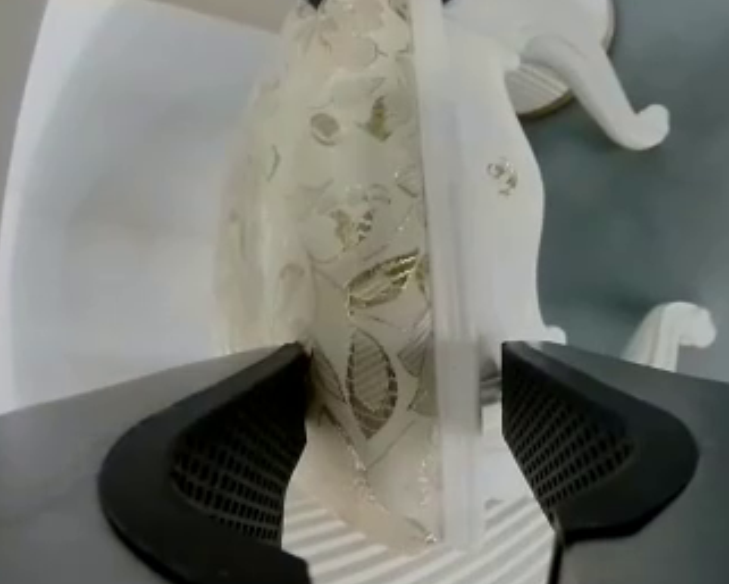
**distance from camera to the spot at (x=101, y=26)?**
43.3 centimeters

**how far is it the spot at (x=421, y=176) to the spot at (x=437, y=414)**
7.7 centimeters

**Depth order question: does the spot at (x=116, y=96) come after the spot at (x=428, y=242) going away from the camera?**
yes

